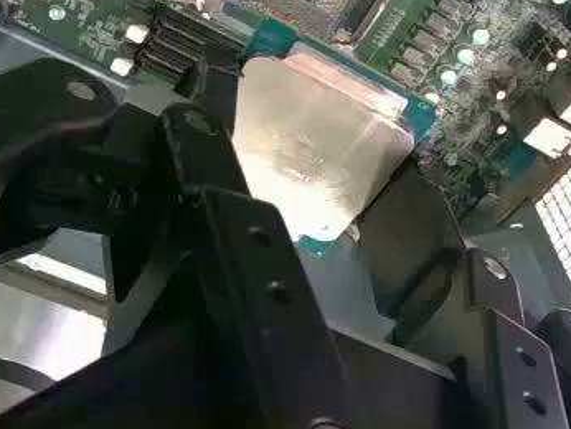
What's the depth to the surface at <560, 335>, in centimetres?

11.3 centimeters

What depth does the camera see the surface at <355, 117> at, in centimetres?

14.2 centimeters

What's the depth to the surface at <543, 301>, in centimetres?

30.8 centimeters

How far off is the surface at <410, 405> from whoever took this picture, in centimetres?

8.5 centimeters

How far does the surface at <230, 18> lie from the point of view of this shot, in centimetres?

32.2 centimeters

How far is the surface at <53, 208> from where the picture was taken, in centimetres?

9.8 centimeters

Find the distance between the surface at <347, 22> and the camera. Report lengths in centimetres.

32.1 centimeters

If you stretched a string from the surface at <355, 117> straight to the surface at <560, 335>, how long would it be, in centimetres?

6.0 centimeters

